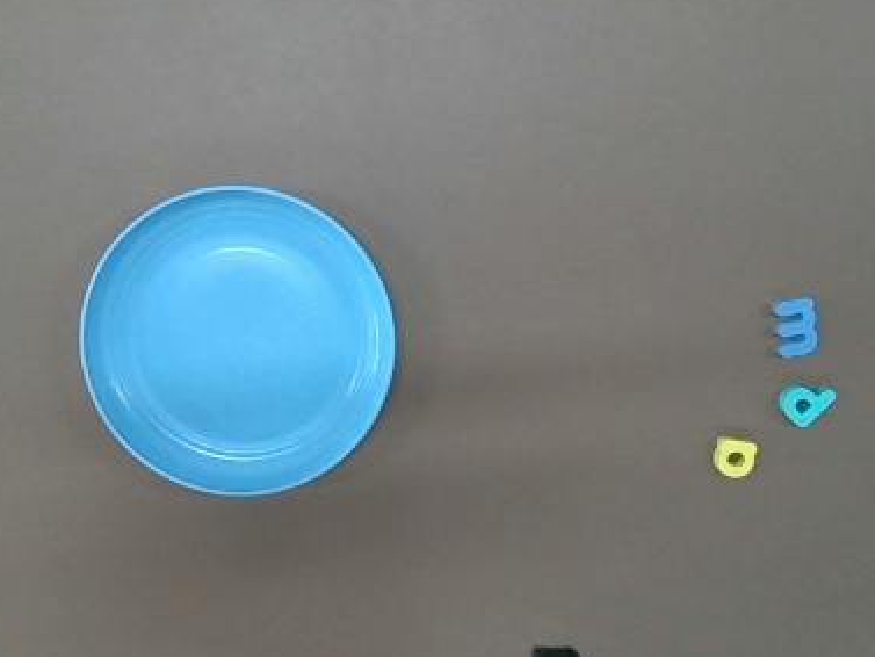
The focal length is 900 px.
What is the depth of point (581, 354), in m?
0.584
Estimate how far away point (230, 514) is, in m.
0.606
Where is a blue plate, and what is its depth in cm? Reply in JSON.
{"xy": [237, 323], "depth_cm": 58.0}
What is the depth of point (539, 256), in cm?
57.4
